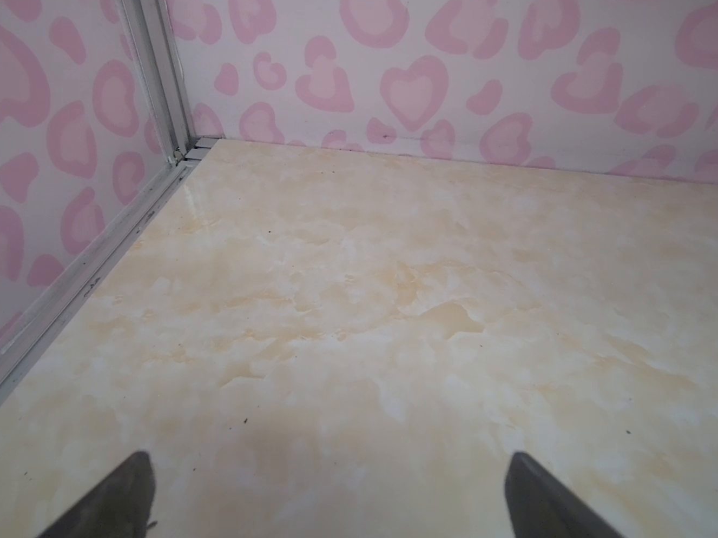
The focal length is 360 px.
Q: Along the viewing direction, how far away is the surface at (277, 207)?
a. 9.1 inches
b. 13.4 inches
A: b
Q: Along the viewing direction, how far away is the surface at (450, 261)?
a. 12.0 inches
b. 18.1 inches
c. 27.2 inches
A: a
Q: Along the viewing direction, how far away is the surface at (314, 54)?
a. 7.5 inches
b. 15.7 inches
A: b
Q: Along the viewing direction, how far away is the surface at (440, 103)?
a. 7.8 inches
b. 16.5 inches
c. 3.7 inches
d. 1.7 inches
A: b
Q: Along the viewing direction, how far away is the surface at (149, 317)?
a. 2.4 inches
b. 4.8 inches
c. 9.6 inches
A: c
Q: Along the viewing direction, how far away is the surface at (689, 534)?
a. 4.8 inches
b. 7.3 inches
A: b
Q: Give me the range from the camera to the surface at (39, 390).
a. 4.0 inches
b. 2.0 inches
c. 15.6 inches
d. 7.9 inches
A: d
